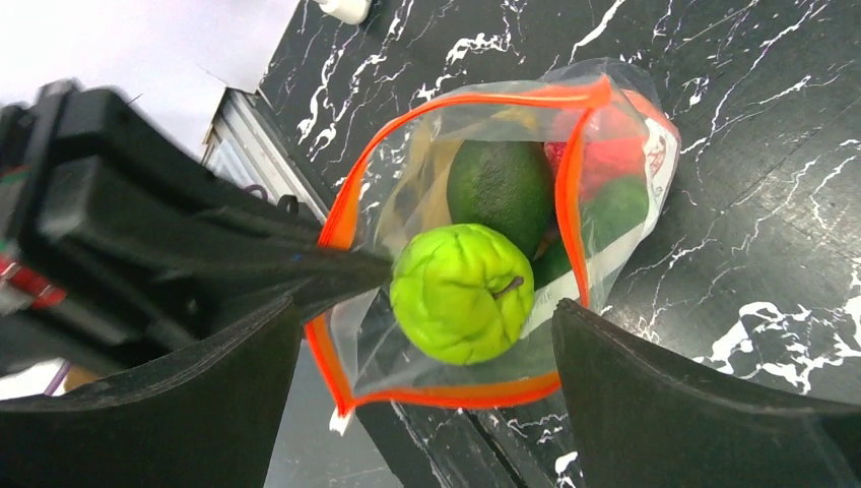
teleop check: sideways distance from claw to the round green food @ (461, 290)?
Right 1.5 cm.
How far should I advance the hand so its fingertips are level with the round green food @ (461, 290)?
Roughly 2.7 cm.
